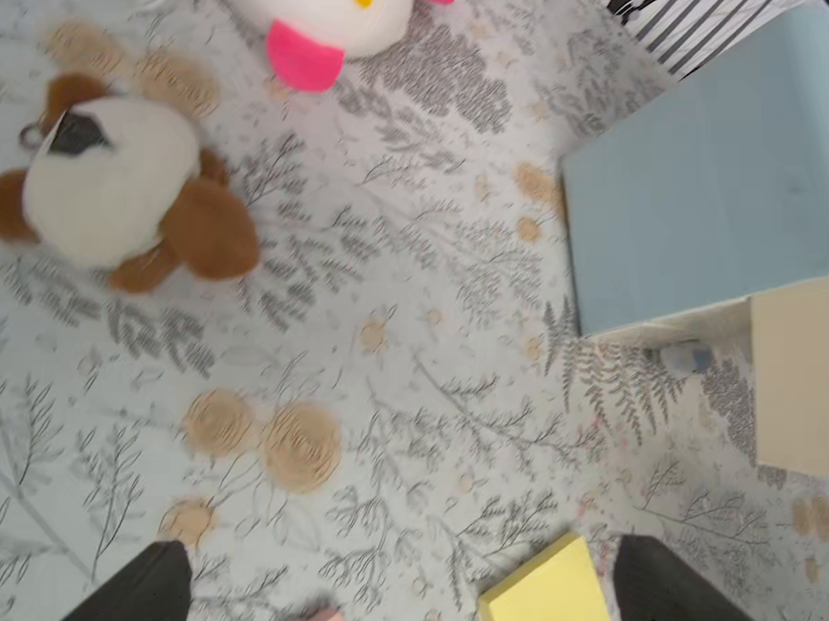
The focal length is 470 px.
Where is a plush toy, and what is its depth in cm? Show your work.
Location: (119, 196)
Edges: (99, 269), (170, 107)
Size in pixels = √((170 − 99)² + (269 − 107)²) = 177 px
Actual size ≈ 7.2 cm
Distance = focal length × actual size / size in pixels = 470 × 7.2 / 177 = 19.1 cm
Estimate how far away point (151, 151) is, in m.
0.19
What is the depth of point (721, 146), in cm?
25.1
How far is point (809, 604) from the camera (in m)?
0.38
